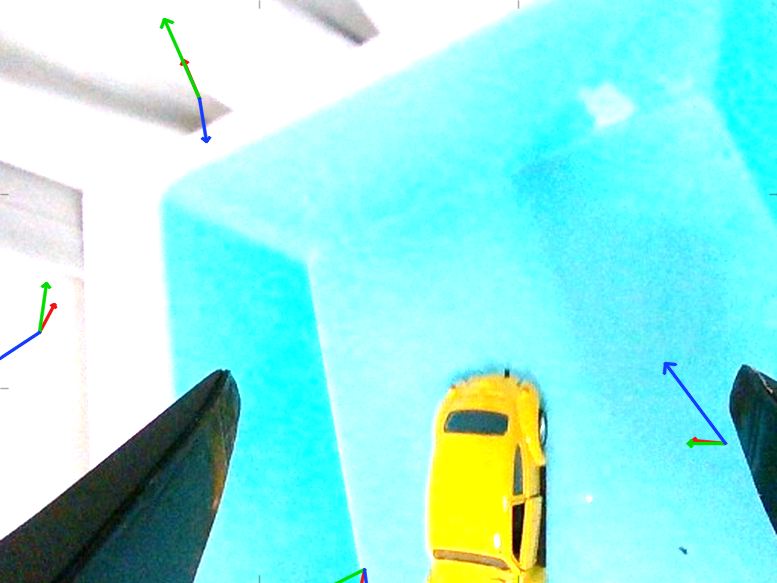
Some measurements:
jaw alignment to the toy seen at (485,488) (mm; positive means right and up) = [16, -127]
